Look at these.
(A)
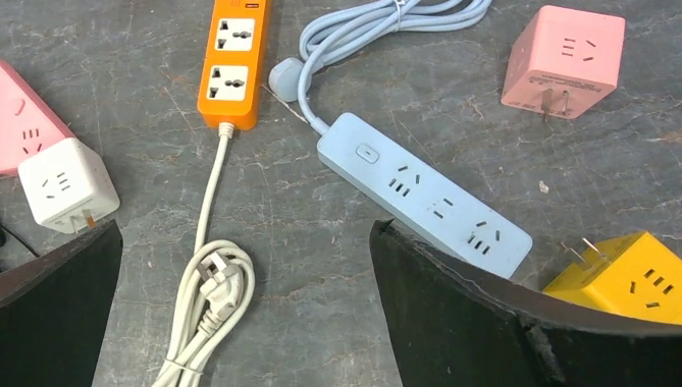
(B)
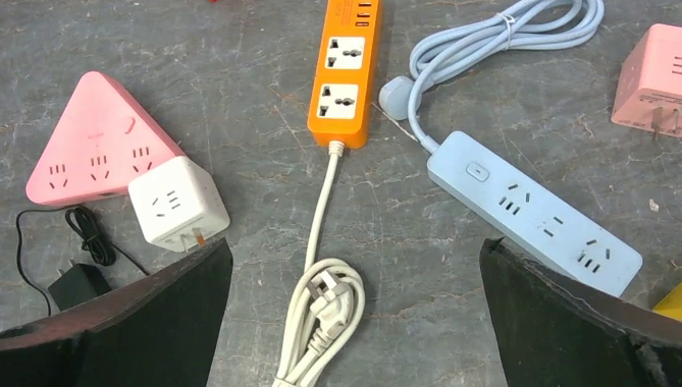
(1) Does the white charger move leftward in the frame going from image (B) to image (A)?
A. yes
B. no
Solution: A. yes
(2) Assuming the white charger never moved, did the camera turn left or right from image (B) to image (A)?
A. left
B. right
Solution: B. right
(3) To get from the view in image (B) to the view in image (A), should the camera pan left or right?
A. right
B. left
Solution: A. right
